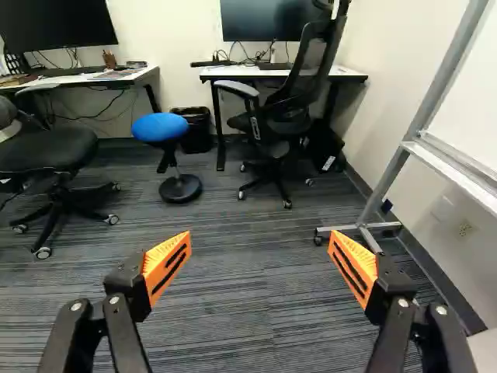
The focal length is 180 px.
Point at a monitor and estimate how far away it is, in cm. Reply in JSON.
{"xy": [249, 19], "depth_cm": 135.1}
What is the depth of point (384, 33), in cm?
120.4
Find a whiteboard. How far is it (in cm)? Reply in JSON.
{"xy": [464, 120], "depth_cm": 57.6}
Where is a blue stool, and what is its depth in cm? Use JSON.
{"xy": [159, 130], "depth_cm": 103.1}
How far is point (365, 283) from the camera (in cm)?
12.2
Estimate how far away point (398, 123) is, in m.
1.150
